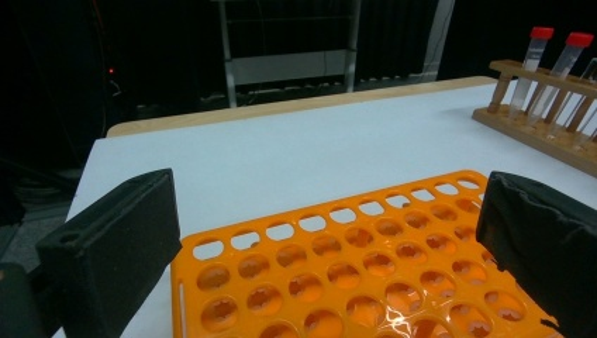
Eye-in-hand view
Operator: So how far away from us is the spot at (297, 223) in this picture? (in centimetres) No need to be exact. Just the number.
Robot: 20
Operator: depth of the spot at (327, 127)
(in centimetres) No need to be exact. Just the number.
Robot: 44
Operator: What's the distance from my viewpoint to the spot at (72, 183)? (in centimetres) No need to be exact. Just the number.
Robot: 122
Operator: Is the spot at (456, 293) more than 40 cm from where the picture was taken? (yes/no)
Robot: No
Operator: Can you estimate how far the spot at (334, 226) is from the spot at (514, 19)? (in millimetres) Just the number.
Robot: 1364
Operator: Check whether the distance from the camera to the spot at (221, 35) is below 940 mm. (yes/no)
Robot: No
